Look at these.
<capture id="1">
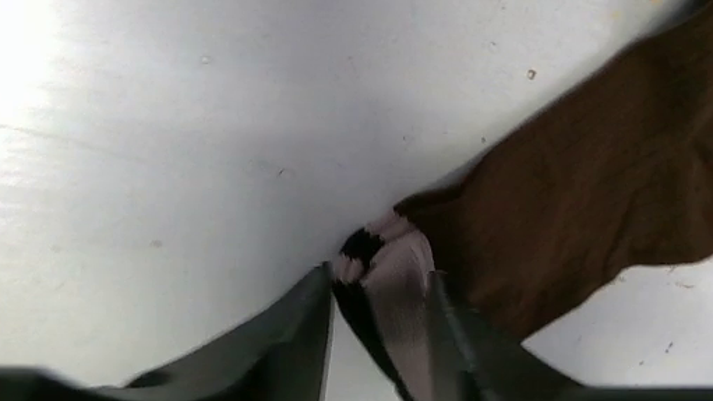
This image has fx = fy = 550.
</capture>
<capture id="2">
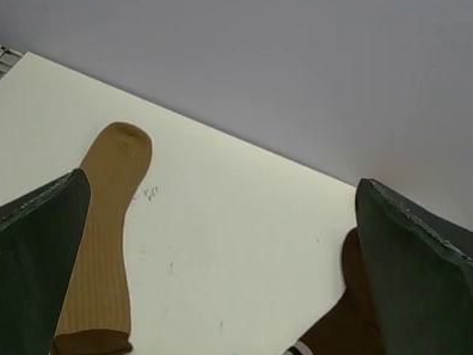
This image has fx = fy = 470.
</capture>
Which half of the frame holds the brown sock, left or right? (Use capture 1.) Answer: Right
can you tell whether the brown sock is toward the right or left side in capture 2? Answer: Left
